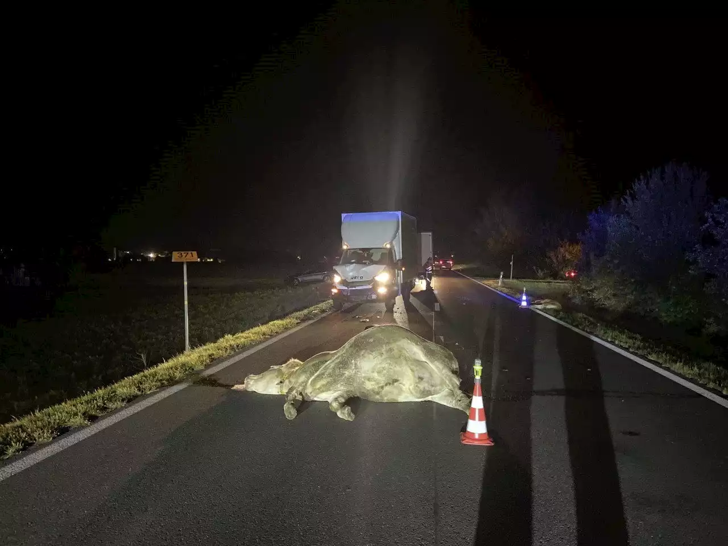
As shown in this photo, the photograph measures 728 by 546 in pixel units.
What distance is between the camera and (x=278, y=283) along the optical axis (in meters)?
34.0

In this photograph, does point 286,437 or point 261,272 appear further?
point 261,272

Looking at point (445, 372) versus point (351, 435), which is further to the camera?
point (445, 372)

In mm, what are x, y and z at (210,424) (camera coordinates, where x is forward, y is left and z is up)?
(5629, 1626, -1602)

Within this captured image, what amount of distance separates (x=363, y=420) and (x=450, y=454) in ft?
3.99

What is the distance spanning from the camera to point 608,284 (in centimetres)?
1888

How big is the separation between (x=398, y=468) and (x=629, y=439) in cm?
242

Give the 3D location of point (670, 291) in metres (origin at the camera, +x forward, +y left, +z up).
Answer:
(15.61, -8.99, -0.54)

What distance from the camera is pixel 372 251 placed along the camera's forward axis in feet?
57.4

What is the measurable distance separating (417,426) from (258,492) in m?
2.02

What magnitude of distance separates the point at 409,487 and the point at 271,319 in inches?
485

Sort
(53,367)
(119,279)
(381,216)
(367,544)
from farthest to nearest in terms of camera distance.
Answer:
(119,279) > (381,216) > (53,367) > (367,544)

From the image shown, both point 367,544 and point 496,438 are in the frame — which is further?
point 496,438

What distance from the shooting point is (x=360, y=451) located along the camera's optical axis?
489 cm

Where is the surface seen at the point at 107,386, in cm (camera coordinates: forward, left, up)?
(777, 374, -166)

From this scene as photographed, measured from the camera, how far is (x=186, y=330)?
9.88 metres

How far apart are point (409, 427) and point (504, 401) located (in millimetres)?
1645

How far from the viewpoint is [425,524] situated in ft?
11.8

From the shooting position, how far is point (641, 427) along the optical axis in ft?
18.4

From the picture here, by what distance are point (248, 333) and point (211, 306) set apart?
28.8 ft

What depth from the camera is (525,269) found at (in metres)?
45.9

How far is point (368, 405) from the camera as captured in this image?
627cm

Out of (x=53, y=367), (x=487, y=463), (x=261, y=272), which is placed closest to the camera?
(x=487, y=463)
